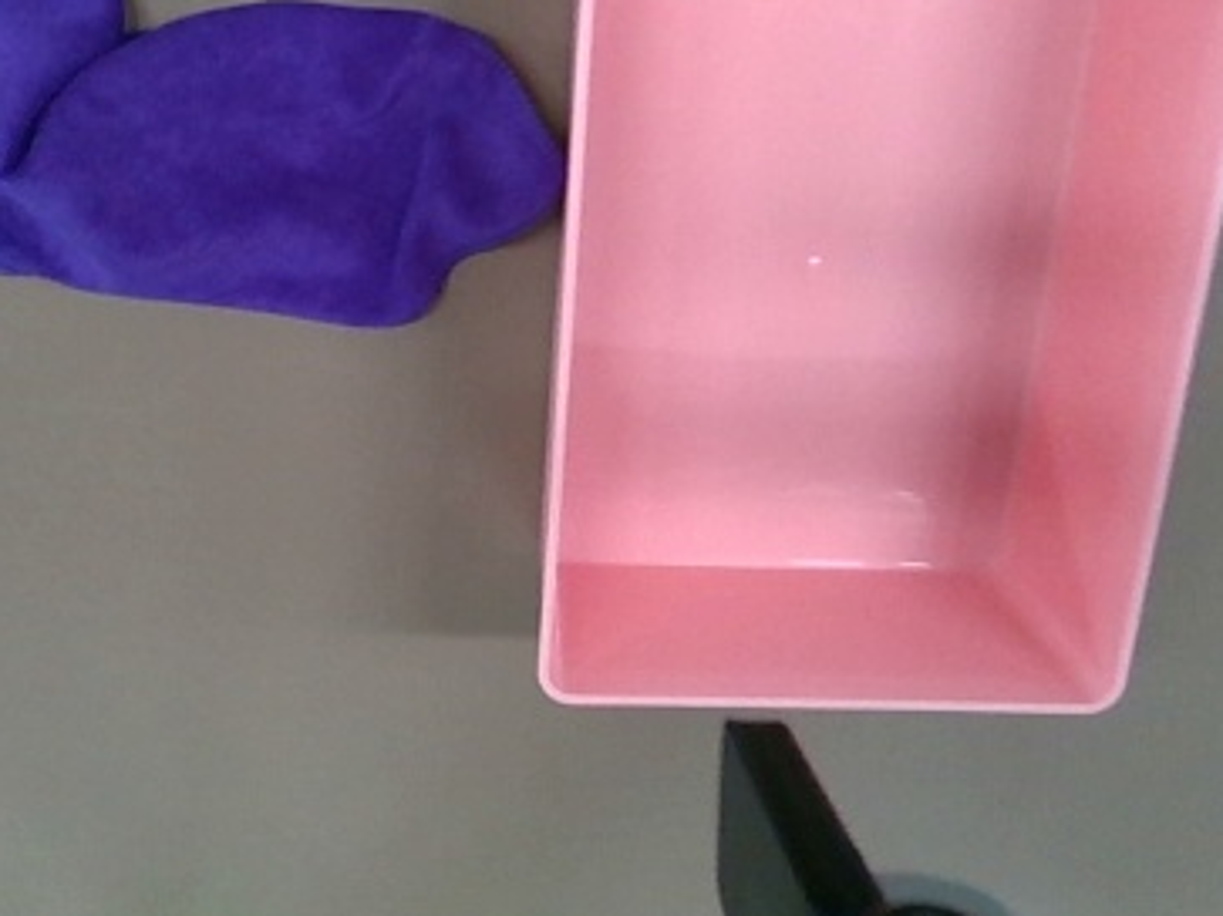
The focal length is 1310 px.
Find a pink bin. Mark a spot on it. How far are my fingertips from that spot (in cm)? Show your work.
Where the fingertips would meet: pixel (350, 745), depth ~ 16.4 cm
Pink bin: pixel (904, 146), depth ~ 56.5 cm
Ahead = object depth - fingertip depth = 56.5 - 16.4 = 40.1 cm
Right of the fingertips ~ 21.4 cm
Down from the fingertips ~ -11.4 cm
Total distance = sqrt(ahead**2 + right**2 + down**2) = sqrt(40.1**2 + 21.4**2 + (-11.4)**2) = 46.9 cm
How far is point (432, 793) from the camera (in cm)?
65.7
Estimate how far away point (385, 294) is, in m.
0.574
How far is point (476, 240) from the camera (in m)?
0.560
